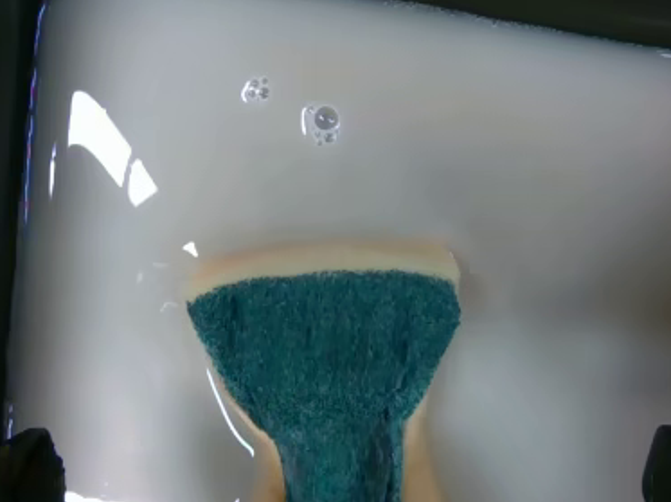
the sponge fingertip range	2.5 centimetres
